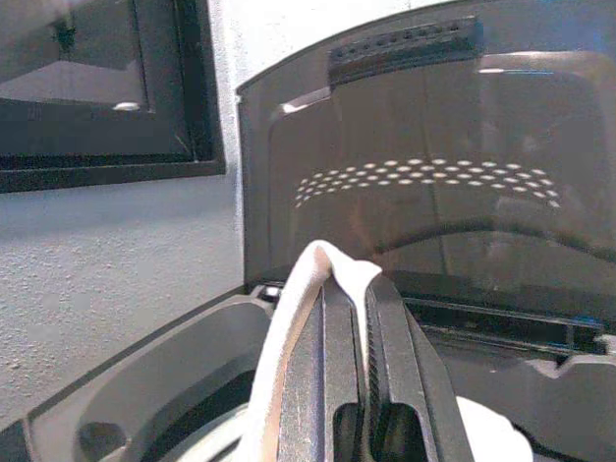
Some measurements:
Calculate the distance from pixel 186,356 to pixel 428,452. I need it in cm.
39.8 cm
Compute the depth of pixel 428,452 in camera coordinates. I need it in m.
0.062 m
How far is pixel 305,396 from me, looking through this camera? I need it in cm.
6.8 cm
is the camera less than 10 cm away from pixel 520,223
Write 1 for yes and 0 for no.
0
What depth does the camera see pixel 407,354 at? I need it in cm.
7.4 cm
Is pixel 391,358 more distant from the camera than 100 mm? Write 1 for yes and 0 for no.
0
